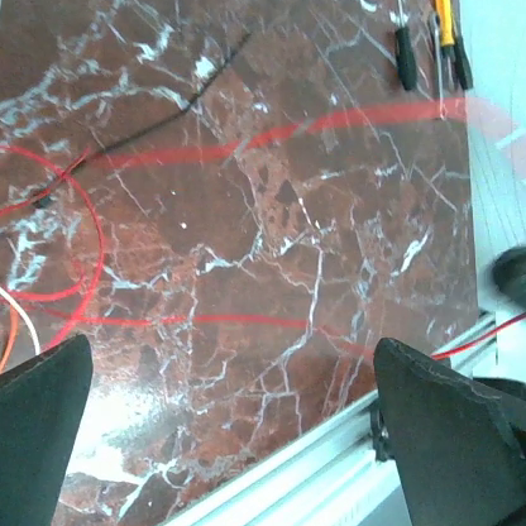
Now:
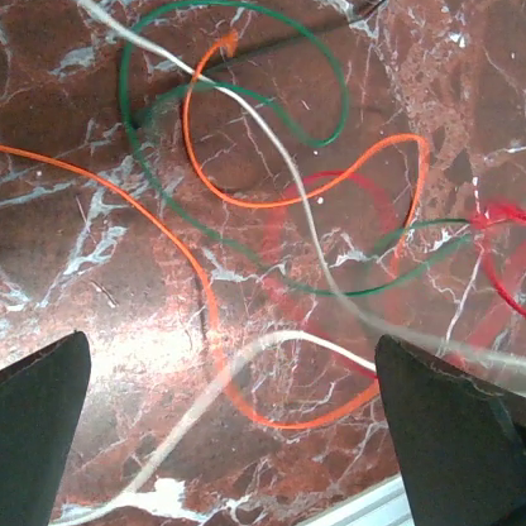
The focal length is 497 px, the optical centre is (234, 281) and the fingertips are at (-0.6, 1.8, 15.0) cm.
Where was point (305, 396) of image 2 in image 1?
[204, 374]
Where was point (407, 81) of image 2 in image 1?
[231, 138]
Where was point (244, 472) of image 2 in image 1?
[167, 439]
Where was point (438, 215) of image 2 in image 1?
[278, 228]
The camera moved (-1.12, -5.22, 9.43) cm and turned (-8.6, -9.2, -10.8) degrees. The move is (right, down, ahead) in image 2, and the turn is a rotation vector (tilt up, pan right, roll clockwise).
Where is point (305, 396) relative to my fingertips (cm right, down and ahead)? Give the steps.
Match in image 1: (204, 374)
Lens distortion: small
Without the rotation = (204, 374) rotated by (8.6, 9.2, 10.8) degrees = (274, 299)
Disparity in y = 299 - 396 = -97 px
Pixels from centre = 299 - 281 = 18 px
Depth = (focal length × move down - pixels from centre × move ahead) / disparity = (497 × (-5.22) - 18 × 9.43) / (-97) = (-2594.34 - 169.74) / (-97) = -2764.08 / (-97) = 28.5 cm
Right of the camera = (x - centre x) × depth / focal length = (305 - 234) × 28.5 / 497 = 4.1 cm
Down from the camera = (y - centre y) × depth / focal length = (396 - 281) × 28.5 / 497 = 6.6 cm
From the fingertips = (right, down, depth) - fingertips = (4.1, 6.6, 28.5) - (-0.6, 1.8, 15.0) = (4.7, 4.8, 13.5) cm
If I closed now, would that point be between the fingertips? no
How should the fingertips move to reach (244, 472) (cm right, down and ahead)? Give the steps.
Match in image 1: (167, 439)
Lens distortion: small
Without the rotation = (167, 439) rotated by (8.6, 9.2, 10.8) degrees = (228, 352)
Disparity in y = 352 - 472 = -120 px
Pixels from centre = 352 - 281 = 71 px
Depth = (focal length × move down - pixels from centre × move ahead) / disparity = (497 × (-5.22) - 71 × 9.43) / (-120) = (-2594.34 - 669.53) / (-120) = -3263.87 / (-120) = 27.2 cm
Right of the camera = (x - centre x) × depth / focal length = (244 - 234) × 27.2 / 497 = 0.5 cm
Down from the camera = (y - centre y) × depth / focal length = (472 - 281) × 27.2 / 497 = 10.5 cm
From the fingertips = (right, down, depth) - fingertips = (0.5, 10.5, 27.2) - (-0.6, 1.8, 15.0) = (1.1, 8.7, 12.2) cm
If I closed now, would that point be between the fingertips? no
